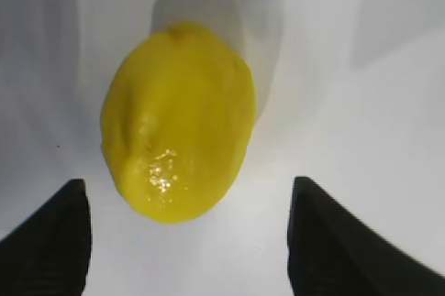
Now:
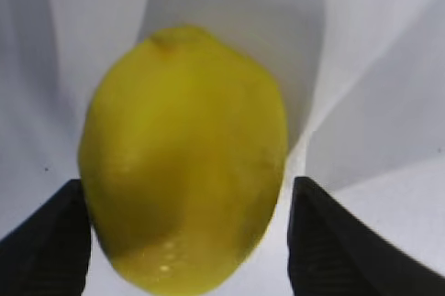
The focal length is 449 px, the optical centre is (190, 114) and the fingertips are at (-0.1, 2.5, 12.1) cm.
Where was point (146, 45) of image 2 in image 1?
[160, 34]
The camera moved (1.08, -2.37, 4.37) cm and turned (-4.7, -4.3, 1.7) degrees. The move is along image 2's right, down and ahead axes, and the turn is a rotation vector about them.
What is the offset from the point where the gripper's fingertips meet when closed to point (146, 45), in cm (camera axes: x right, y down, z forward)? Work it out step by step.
In image 1: (160, 34)
Lens distortion: small
With the camera's turn undone = (160, 34) rotated by (4.7, 4.3, -1.7) degrees = (191, -4)
Disparity in y = -4 - 45 = -49 px
Pixels from centre = -4 - 114 = -118 px
Depth = (focal length × move down - pixels from centre × move ahead) / disparity = (449 × (-2.37) - (-118) × 4.37) / (-49) = (-1064.13 - (-515.66)) / (-49) = -548.47 / (-49) = 11.2 cm
Right of the camera = (x - centre x) × depth / focal length = (146 - 190) × 11.2 / 449 = -1.1 cm
Down from the camera = (y - centre y) × depth / focal length = (45 - 114) × 11.2 / 449 = -1.7 cm
Offset = (right, down, depth) - fingertips = (-1.1, -1.7, 11.2) - (-0.1, 2.5, 12.1) = (-1.0, -4.2, -0.9) cm
Is that point where the fingertips would close? no
